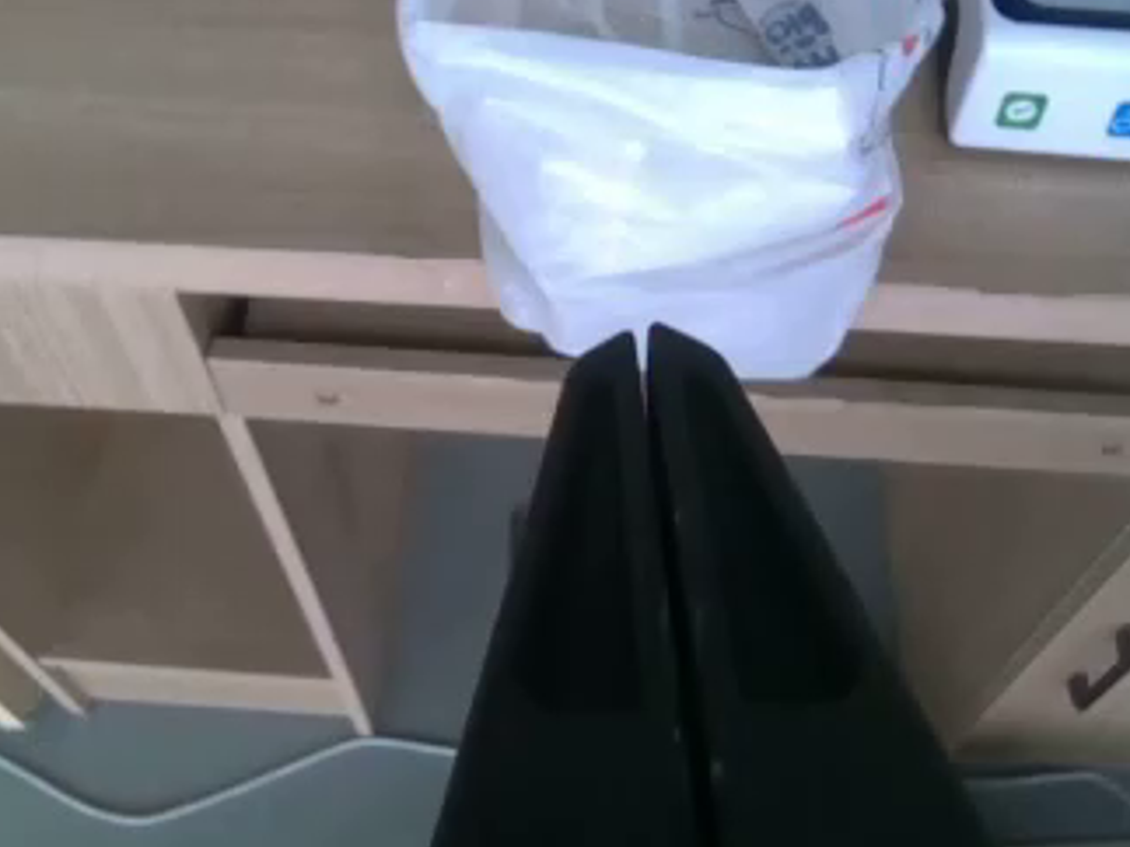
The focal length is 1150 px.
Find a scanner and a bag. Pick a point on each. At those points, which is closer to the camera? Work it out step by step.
Scanner: at (1089, 8), depth ≈ 43.2 cm
Bag: at (655, 85), depth ≈ 34.6 cm
Comparison: 34.6 < 43.2
Closer: bag
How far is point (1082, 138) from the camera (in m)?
0.454
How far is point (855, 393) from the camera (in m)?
0.513
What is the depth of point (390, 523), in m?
1.021
